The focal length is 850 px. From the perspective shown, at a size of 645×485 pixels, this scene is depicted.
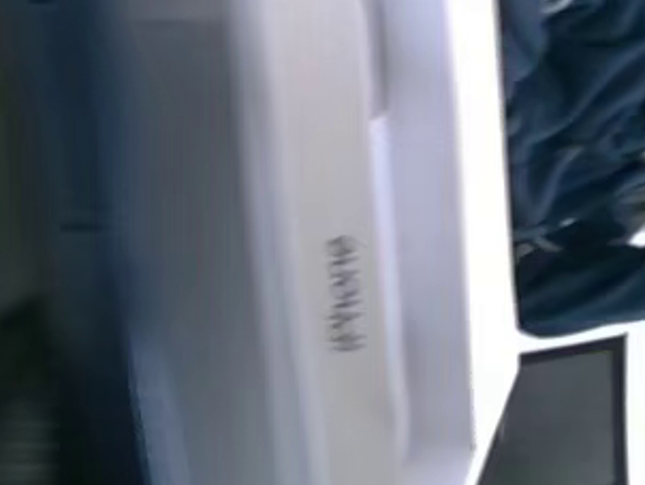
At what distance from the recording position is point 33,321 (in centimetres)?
7.8

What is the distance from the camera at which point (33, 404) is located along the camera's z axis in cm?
7.4

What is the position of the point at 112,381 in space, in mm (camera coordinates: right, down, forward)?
(-19, 13, 77)

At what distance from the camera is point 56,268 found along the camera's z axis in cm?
7.8

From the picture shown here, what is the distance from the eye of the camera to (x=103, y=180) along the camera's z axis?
0.077 meters

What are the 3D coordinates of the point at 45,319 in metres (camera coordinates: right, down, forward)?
(-0.025, 0.007, 0.078)

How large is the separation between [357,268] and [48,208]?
13.5 centimetres

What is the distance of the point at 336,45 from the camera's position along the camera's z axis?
19.8 centimetres

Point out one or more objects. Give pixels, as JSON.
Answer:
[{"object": "seated person", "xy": [611, 50]}]

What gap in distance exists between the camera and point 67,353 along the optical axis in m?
0.078

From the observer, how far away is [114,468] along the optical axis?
0.258ft

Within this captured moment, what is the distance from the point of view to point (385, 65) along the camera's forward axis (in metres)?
0.275
